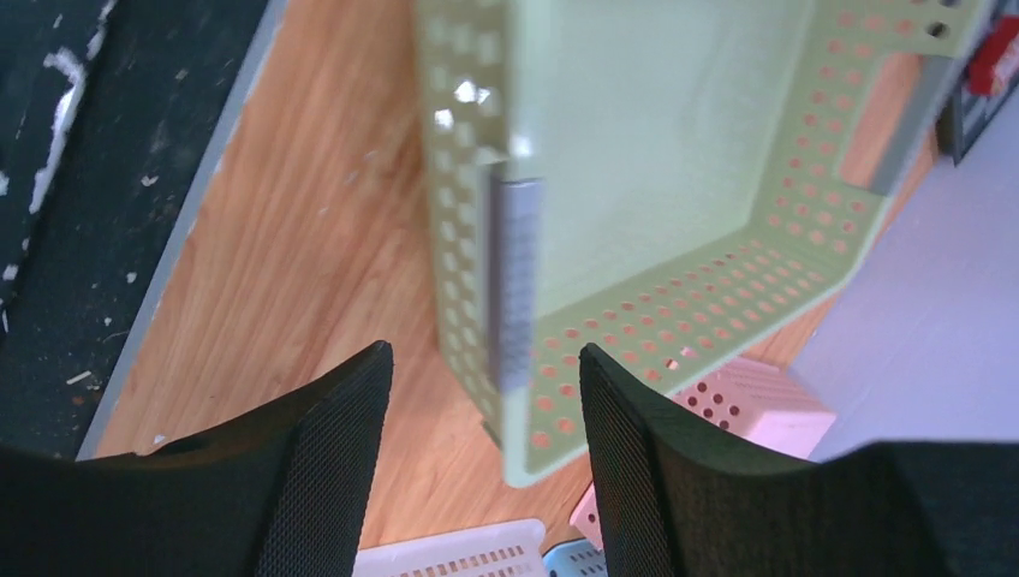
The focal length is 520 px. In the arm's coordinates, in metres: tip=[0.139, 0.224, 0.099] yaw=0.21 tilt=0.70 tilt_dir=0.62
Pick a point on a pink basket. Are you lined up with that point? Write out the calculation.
Pink basket: pixel (751, 399)
Spot straight below the gripper: (353, 231)
Offset right in the picture: about 0.266 m
Offset up in the picture: about -0.209 m
Picture right, in the arm's axes = (cos(yaw), sin(yaw)) = (cos(0.21), sin(0.21)) = (0.978, 0.208)
Picture up, in the arm's axes = (-sin(yaw), cos(yaw)) = (-0.208, 0.978)
Move = offset right * picture right + offset up * picture up = 0.266 * (0.978, 0.208) + (-0.209) * (-0.208, 0.978) = (0.304, -0.149) m
New position = tip + move = (0.139, 0.224) + (0.304, -0.149) = (0.443, 0.075) m
Length of the move = sqrt(0.304^2 + (-0.149)^2) = 0.339 m
Lined up (within 0.02 m)? 0.339 >= 0.02, so no
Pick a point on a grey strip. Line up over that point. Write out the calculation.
Grey strip: pixel (263, 39)
Spot straight below the gripper: (353, 231)
Offset right in the picture: about -0.016 m
Offset up in the picture: about 0.073 m
Picture right, in the arm's axes = (cos(yaw), sin(yaw)) = (cos(0.21), sin(0.21)) = (0.978, 0.208)
Picture up, in the arm's axes = (-sin(yaw), cos(yaw)) = (-0.208, 0.978)
Move = offset right * picture right + offset up * picture up = -0.016 * (0.978, 0.208) + 0.073 * (-0.208, 0.978) = (-0.031, 0.068) m
New position = tip + move = (0.139, 0.224) + (-0.031, 0.068) = (0.108, 0.292) m
Length of the move = sqrt((-0.031)^2 + 0.068^2) = 0.075 m
Already lined up (within 0.02 m)? 0.075 >= 0.02, so no
